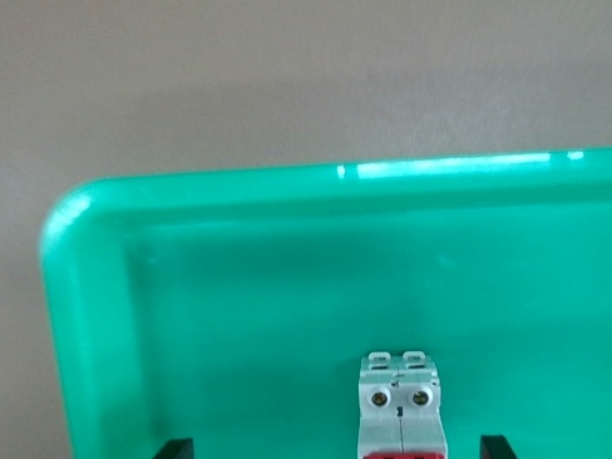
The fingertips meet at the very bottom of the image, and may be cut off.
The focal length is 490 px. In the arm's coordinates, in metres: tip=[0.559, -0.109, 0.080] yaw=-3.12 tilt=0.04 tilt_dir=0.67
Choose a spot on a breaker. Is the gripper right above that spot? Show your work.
Breaker: at (400, 435)
Where the gripper would land: (352, 360)
Offset right in the picture ≈ 0.022 m
Offset up in the picture ≈ -0.012 m
Picture right, in the arm's axes = (cos(yaw), sin(yaw)) = (cos(-3.12), sin(-3.12)) = (-1.000, -0.022)
Picture up, in the arm's axes = (-sin(yaw), cos(yaw)) = (0.022, -1.000)
Move = offset right * picture right + offset up * picture up = 0.022 * (-1.000, -0.022) + (-0.012) * (0.022, -1.000) = (-0.022, 0.012) m
Target = tip + move = (0.559, -0.109) + (-0.022, 0.012) = (0.537, -0.097) m
Distance to move = sqrt((-0.022)^2 + 0.012^2) = 0.025 m
Lined up (within 0.02 m)? 0.025 >= 0.02, so no
